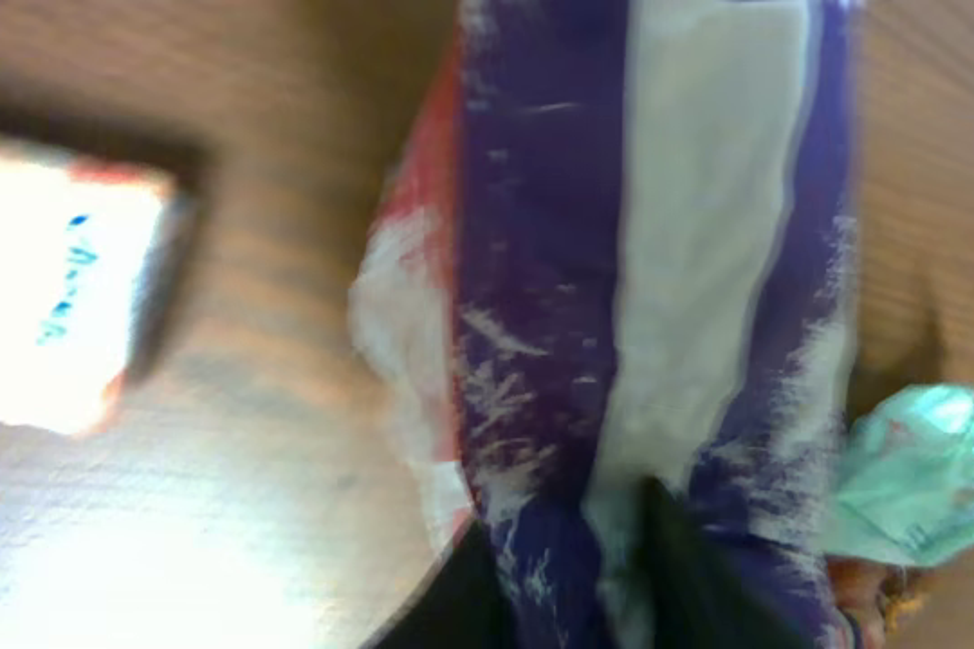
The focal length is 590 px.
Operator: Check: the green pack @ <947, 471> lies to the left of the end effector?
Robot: No
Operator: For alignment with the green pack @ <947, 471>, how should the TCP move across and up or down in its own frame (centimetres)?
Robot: Right 13.4 cm, then down 6.0 cm
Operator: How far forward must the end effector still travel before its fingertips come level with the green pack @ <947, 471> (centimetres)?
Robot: 9.1 cm
